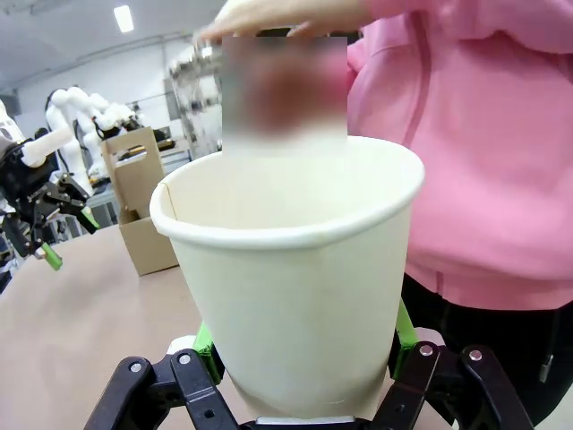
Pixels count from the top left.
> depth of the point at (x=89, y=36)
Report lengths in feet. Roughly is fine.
13 feet.
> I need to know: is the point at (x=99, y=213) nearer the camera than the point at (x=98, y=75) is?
Yes.
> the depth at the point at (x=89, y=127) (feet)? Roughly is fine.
7 feet.
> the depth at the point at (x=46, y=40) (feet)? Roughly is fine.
11 feet.
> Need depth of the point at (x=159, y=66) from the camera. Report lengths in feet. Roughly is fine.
18 feet.
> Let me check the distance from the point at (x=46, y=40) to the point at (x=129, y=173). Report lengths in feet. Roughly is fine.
16 feet.
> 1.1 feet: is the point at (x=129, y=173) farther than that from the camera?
Yes.
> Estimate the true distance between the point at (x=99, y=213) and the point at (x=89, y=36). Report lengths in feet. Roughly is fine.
13 feet.
